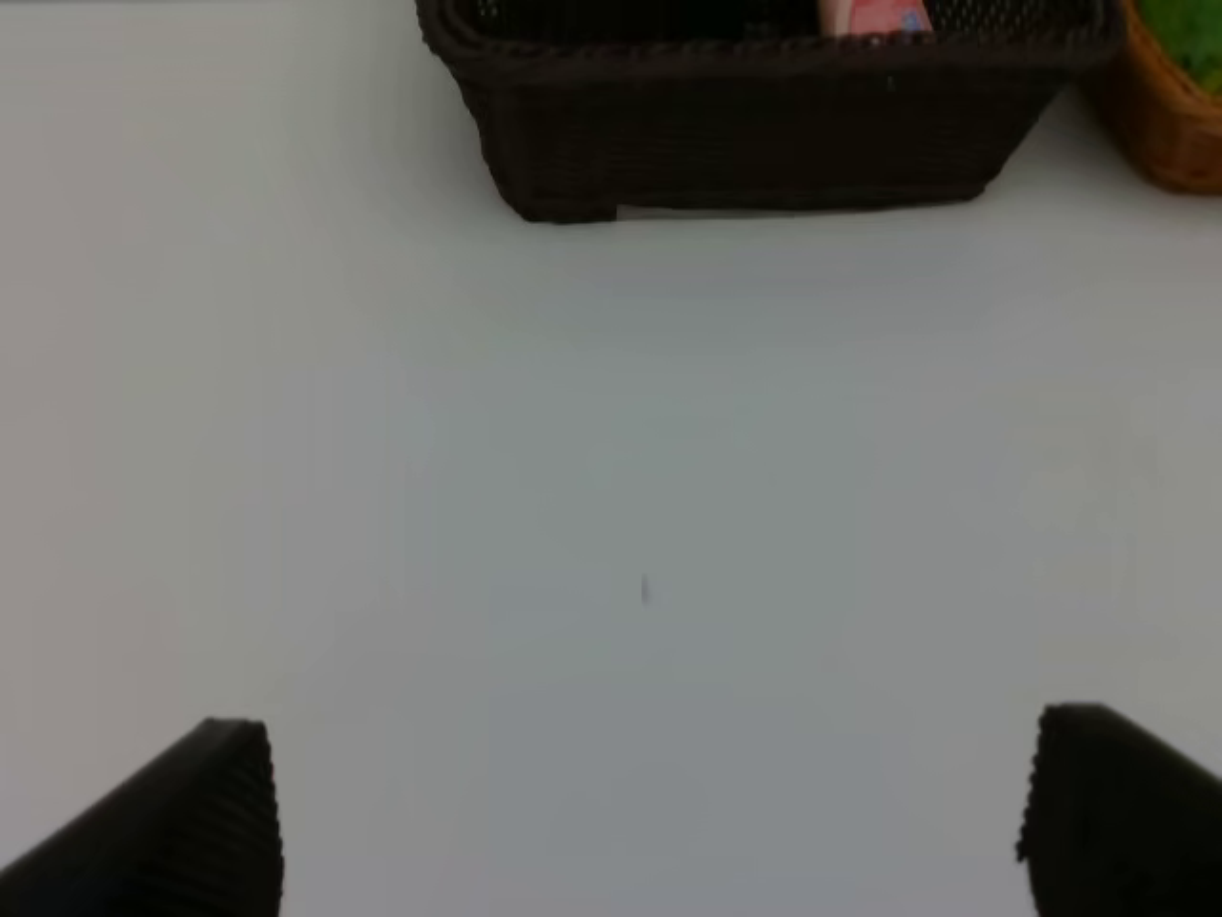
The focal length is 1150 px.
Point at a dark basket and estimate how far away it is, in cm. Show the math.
Position in the image: (608, 106)
Opposite edges: (472, 110), (1041, 110)
Apparent span = 1041 - 472 = 569 px
True span ~ 24.2 cm
Depth = focal length * true span / apparent span = 1150 * 24.2 / 569 = 48.9 cm
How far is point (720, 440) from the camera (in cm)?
46.6
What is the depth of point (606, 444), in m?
0.462
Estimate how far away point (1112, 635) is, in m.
0.429
